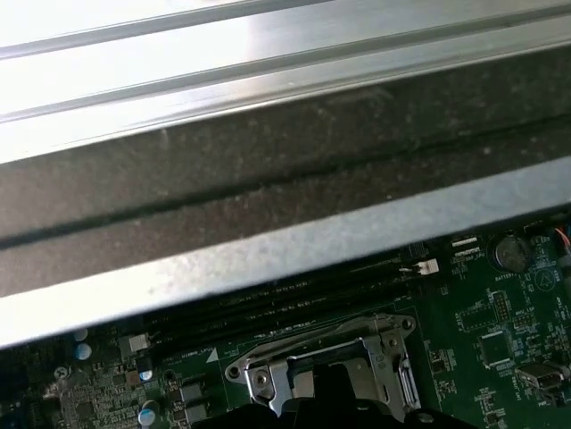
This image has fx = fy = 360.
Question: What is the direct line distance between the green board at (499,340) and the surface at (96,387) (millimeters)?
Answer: It comes to 213 mm.

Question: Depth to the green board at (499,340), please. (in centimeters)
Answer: About 19.3 cm from the camera.

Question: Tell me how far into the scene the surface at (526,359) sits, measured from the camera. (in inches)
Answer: Roughly 7.6 in from the viewpoint.

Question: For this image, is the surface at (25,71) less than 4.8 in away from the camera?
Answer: no

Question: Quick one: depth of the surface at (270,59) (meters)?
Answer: Roughly 0.220 m from the viewpoint.

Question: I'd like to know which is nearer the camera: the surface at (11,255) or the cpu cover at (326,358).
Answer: The surface at (11,255) sits closer.

